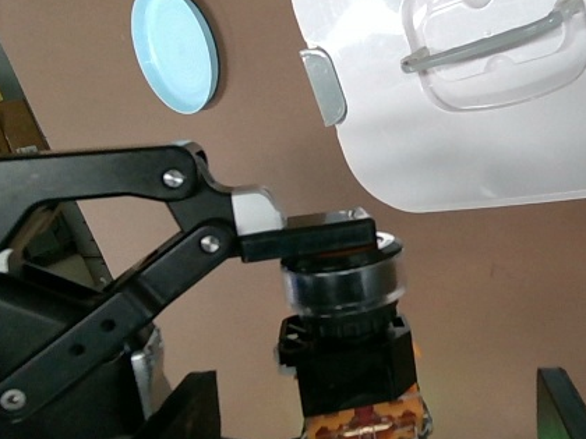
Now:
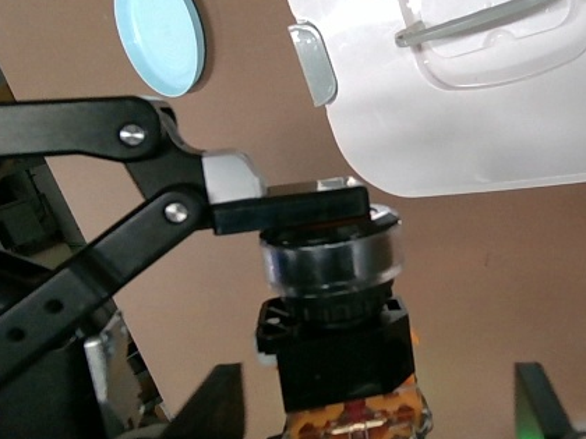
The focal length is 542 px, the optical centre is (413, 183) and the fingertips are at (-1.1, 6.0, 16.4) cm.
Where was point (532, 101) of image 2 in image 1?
[531, 121]
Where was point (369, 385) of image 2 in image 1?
[376, 393]
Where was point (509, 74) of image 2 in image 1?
[509, 97]
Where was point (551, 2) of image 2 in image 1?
[547, 31]
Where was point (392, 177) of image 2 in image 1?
[400, 193]
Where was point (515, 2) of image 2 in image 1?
[513, 31]
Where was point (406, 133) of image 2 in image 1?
[413, 151]
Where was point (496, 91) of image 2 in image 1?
[496, 112]
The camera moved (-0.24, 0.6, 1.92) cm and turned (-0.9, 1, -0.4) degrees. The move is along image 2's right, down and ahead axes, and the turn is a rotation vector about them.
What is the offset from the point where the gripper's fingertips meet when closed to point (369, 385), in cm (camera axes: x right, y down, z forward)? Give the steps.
Match in image 1: (376, 393)
Lens distortion: small
With the camera's turn undone = (376, 393) rotated by (0.9, -1, 0.4) degrees = (365, 383)
Disparity in x = 365 - 369 = -4 px, too small to triangulate
Depth ≈ 12.6 cm
Right of the camera = (x - centre x) · depth / focal length = (369 - 413) · 12.6 / 542 = -1.0 cm
Down from the camera = (y - centre y) · depth / focal length = (385 - 183) · 12.6 / 542 = 4.7 cm
From the fingertips = (right, down, depth) - fingertips = (-1.0, 4.7, 12.6) - (-1.1, 6.0, 16.4) = (0.1, -1.3, -3.8) cm
Between the fingers? maybe
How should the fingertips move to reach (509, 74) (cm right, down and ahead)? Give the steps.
Match in image 1: (509, 97)
Lens distortion: small
With the camera's turn undone = (509, 97) rotated by (0.9, -1, 0.4) degrees = (500, 89)
Disparity in y = 89 - 74 = 15 px
Pixels from centre = 89 - 183 = -94 px
Depth = (focal length · move down - pixels from centre · move ahead) / disparity = (542 · 0.6 - (-94) · 1.92) / 15 = (325.2 - (-180.48)) / 15 = 505.68 / 15 = 33.7 cm
Right of the camera = (x - centre x) · depth / focal length = (509 - 413) · 33.7 / 542 = 6.0 cm
Down from the camera = (y - centre y) · depth / focal length = (74 - 183) · 33.7 / 542 = -6.8 cm
From the fingertips = (right, down, depth) - fingertips = (6.0, -6.8, 33.7) - (-1.1, 6.0, 16.4) = (7.1, -12.8, 17.3) cm
Between the fingers? no
